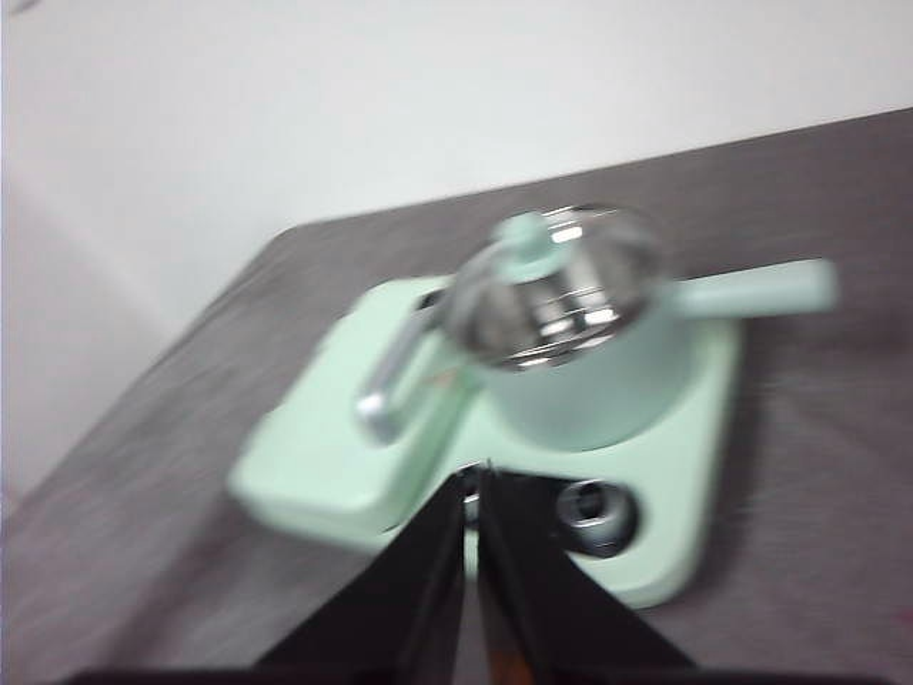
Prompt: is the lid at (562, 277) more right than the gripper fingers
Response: Yes.

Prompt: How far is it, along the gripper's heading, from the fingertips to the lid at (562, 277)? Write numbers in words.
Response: Thirty centimetres.

